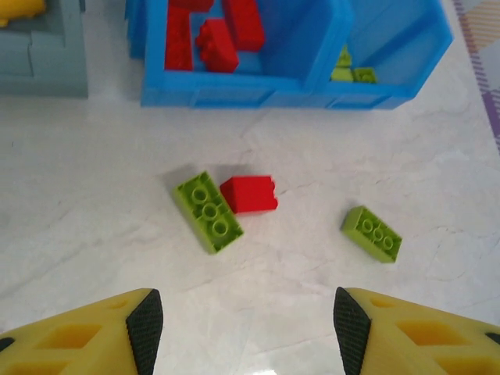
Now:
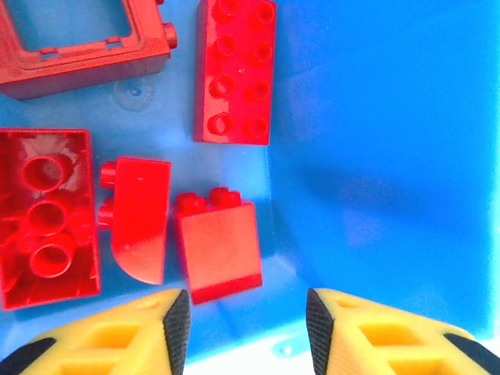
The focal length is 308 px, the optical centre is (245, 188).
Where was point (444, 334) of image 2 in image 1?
on the gripper
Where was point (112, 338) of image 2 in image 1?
on the gripper
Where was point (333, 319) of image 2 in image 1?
on the gripper
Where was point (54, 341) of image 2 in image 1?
on the gripper
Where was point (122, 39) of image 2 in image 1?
out of view
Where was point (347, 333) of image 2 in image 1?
on the gripper
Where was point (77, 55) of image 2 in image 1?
out of view
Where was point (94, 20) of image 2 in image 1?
out of view
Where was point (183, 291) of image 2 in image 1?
on the gripper
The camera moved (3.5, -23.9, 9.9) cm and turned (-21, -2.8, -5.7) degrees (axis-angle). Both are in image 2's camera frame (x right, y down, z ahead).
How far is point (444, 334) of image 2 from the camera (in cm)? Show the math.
Match in image 1: it moves with the camera, so can't triangulate
Depth by eye ~ 6.1 cm
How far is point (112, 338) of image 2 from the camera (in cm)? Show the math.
Match in image 1: it moves with the camera, so can't triangulate
Depth by eye ~ 6.9 cm
